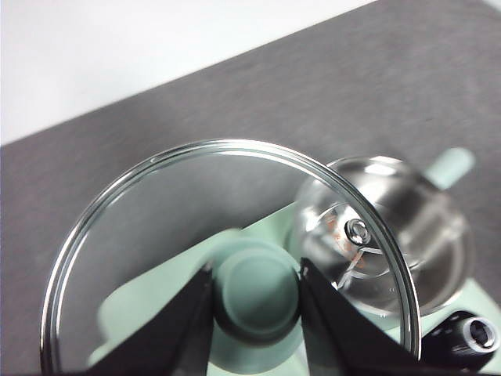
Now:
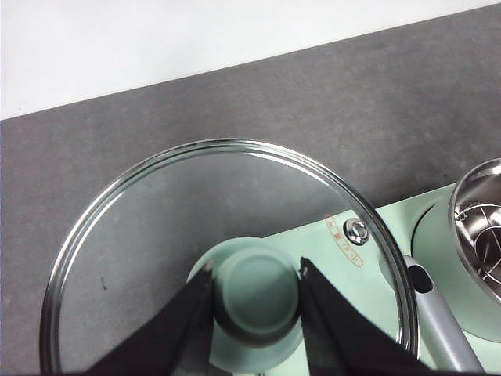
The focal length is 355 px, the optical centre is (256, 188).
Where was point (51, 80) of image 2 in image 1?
out of view
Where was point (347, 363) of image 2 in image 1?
on the gripper
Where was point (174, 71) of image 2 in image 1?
[39, 120]
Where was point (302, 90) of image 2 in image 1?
[179, 118]
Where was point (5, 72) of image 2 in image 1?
out of view
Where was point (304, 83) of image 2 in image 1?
[180, 111]
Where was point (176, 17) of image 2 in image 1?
[21, 68]
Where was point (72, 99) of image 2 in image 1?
out of view
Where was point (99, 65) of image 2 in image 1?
out of view
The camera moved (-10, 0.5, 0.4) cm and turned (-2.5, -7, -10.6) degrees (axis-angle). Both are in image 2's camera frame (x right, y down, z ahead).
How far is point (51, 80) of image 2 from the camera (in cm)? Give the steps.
In image 1: out of view, so can't triangulate
Estimated depth: about 48.2 cm
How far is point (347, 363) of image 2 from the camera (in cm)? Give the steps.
In image 1: it moves with the camera, so can't triangulate
Estimated depth: about 7.2 cm
